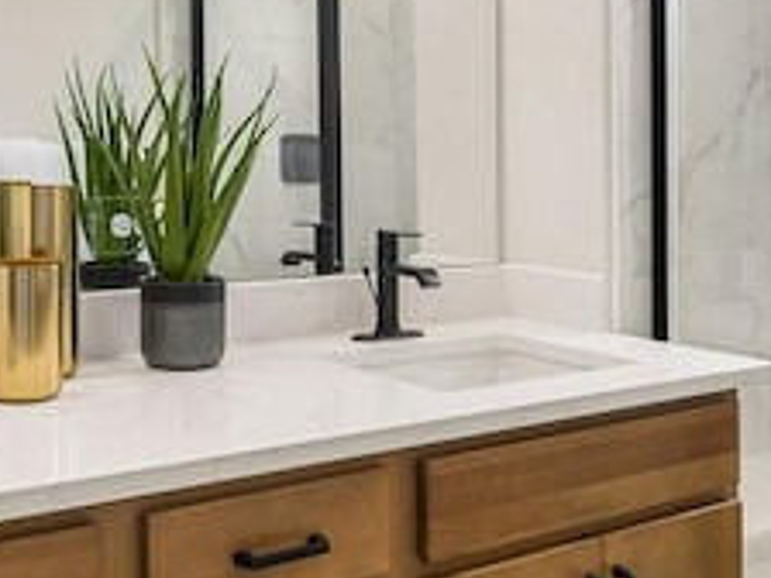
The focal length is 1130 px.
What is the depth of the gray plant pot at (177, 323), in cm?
172.3
